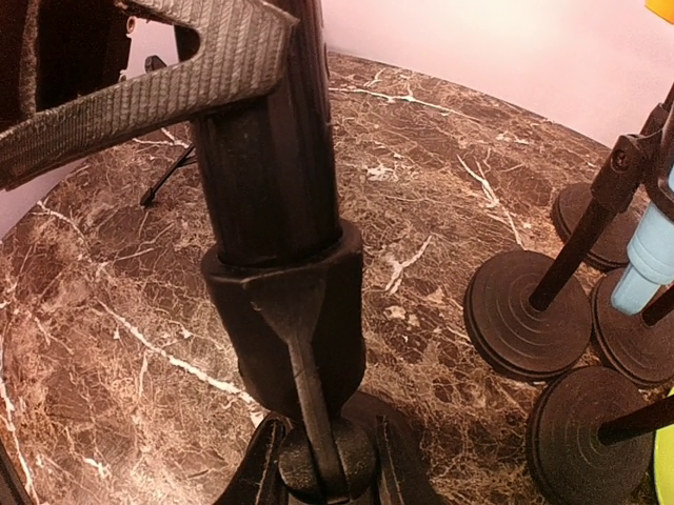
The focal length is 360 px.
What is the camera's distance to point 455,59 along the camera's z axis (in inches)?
18.53

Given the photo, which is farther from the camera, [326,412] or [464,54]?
[464,54]

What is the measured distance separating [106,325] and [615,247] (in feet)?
1.572

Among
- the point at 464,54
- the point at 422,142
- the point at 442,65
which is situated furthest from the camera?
the point at 442,65

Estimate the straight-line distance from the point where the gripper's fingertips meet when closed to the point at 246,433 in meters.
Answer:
0.159

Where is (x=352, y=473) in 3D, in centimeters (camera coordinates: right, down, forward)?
(0.5, 4.7, 6.7)

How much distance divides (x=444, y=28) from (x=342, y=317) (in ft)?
1.737

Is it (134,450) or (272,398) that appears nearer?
(272,398)

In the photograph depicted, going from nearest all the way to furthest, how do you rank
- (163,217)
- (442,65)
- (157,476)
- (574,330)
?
(157,476), (574,330), (163,217), (442,65)

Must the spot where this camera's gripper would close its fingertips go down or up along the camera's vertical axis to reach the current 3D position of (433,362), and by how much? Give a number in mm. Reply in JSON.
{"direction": "down", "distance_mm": 27}

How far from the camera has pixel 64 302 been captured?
0.299 m

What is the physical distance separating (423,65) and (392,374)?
19.00 inches

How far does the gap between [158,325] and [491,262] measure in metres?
0.281

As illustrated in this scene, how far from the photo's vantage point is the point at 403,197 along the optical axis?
0.341 metres

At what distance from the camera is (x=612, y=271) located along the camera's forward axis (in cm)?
25.3

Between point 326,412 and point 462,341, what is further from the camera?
point 462,341

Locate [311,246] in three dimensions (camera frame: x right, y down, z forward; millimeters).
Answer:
(-3, -1, 75)

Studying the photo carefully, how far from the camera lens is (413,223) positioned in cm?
32.1

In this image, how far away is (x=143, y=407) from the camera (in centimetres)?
23.6

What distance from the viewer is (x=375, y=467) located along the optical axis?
0.068m

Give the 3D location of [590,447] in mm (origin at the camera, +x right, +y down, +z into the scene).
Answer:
(176, 130, 172)

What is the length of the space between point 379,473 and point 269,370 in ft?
0.114

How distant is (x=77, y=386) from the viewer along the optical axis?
246 mm

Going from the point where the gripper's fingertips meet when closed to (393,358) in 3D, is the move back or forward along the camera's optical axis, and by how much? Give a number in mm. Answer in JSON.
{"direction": "forward", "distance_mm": 156}

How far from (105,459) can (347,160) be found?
1.194 ft

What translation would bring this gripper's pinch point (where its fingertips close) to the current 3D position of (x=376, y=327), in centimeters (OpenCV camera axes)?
(3.6, 0.4, 17.2)

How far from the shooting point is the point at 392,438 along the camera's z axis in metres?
0.075
